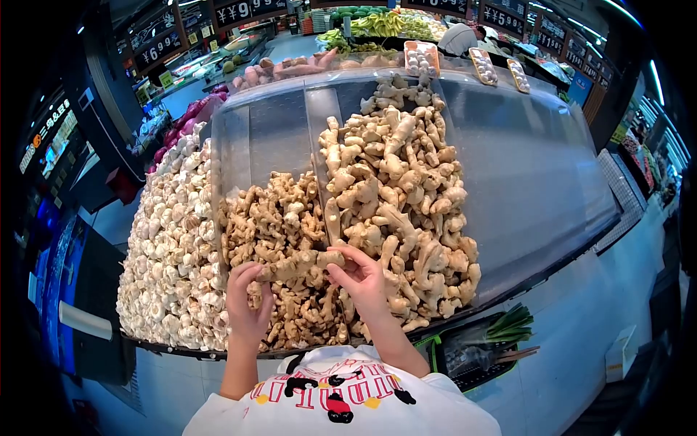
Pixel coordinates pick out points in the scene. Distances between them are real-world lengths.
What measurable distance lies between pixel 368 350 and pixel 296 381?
9.55 inches

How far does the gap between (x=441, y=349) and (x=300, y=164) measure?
39.64 inches

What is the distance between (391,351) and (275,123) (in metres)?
0.672

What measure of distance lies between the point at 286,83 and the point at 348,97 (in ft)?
0.753

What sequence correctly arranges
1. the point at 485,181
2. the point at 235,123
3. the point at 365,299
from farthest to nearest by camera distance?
the point at 485,181 > the point at 235,123 > the point at 365,299

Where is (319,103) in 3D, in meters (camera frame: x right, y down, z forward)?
(-0.116, -0.360, 0.621)

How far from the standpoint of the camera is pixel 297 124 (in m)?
0.627

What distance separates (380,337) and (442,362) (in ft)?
2.693

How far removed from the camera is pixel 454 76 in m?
0.699

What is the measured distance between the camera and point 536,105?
708mm

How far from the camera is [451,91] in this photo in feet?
2.192

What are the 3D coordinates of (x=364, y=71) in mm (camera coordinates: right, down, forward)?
(26, -538, 685)

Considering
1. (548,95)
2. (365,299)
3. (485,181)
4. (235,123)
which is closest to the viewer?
(365,299)

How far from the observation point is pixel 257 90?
2.063 feet

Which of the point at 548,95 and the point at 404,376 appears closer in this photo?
the point at 404,376

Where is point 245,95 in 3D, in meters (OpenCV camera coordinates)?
(-0.388, -0.427, 0.615)

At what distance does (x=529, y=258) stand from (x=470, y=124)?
0.542 meters

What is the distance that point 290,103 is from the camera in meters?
0.613

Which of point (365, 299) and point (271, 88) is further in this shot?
point (271, 88)

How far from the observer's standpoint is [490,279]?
0.643 metres

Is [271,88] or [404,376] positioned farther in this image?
[271,88]

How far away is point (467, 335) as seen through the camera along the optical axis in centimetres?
106.3

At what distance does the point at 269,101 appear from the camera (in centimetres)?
60.0
